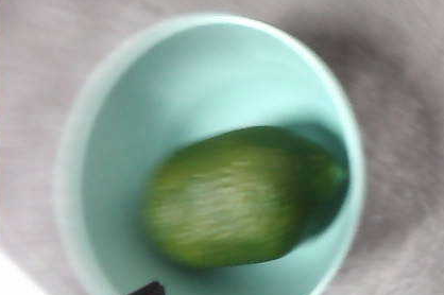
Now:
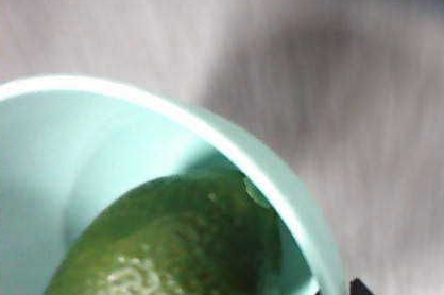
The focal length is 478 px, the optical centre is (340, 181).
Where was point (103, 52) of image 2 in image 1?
out of view
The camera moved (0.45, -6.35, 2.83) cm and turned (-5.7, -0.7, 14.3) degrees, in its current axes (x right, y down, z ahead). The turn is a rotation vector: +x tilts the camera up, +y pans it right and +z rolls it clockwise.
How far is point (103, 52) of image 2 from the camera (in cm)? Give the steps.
In image 1: out of view, so can't triangulate
Depth ≈ 19.6 cm
